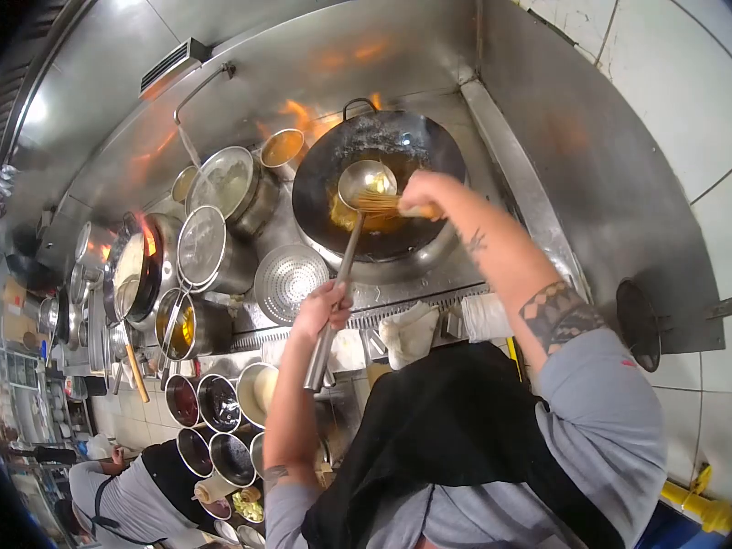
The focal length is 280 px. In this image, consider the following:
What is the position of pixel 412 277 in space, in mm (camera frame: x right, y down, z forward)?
(135, 9, 808)

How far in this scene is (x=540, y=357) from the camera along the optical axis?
0.23 metres

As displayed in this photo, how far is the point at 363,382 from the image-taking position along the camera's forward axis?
54.48 inches

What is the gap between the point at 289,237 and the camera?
3.001 ft

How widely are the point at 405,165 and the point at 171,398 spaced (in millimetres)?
1030

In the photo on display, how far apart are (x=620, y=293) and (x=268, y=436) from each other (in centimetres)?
67.7

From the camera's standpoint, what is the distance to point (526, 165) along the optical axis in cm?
68.6

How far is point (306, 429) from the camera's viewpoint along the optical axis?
0.38m

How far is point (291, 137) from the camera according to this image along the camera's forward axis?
869 millimetres

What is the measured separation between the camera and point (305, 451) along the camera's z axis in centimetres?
37.1

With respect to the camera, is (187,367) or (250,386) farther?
(187,367)

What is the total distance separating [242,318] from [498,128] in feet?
3.45

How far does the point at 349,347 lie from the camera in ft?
2.30

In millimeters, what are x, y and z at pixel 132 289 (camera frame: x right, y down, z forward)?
(-875, 59, 781)

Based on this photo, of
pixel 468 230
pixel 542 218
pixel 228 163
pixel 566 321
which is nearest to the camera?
pixel 566 321

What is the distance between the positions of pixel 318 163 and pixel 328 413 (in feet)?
2.96

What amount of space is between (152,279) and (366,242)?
0.85 meters

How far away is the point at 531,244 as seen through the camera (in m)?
0.28

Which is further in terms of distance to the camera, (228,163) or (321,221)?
(228,163)

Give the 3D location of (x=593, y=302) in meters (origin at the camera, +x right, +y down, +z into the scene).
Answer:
(0.579, 0.074, 0.544)

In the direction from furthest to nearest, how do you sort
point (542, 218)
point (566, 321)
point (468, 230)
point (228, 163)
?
point (228, 163) → point (542, 218) → point (468, 230) → point (566, 321)

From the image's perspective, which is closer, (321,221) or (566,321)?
(566,321)

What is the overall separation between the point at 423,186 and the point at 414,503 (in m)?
0.46
